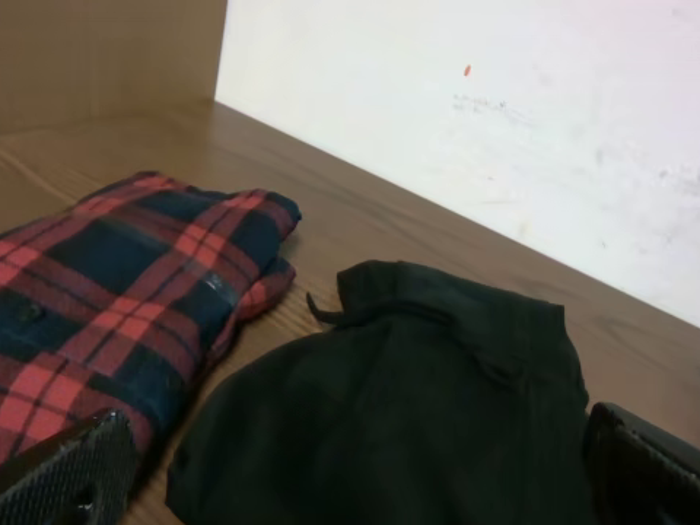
Query: Would the teal garment at <406, 420> need to be moved right to sit directly in line with the unmoving gripper?
[A] No [B] Yes
Result: A
Query: To reach the teal garment at <406, 420>, does the red plaid shirt at <75, 321> need to go left or right, judging by the image?
[A] left [B] right
Result: B
Query: Using the teal garment at <406, 420> as the origin, is the red plaid shirt at <75, 321> up or down along the image's vertical axis?
[A] up [B] down
Result: A
